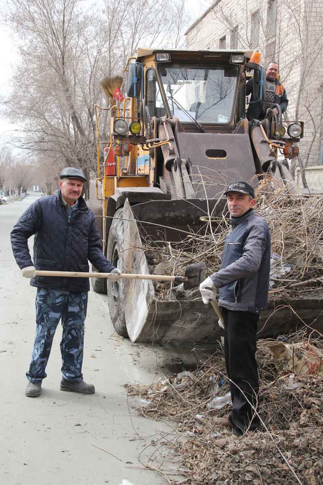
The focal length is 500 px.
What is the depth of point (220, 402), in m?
3.785
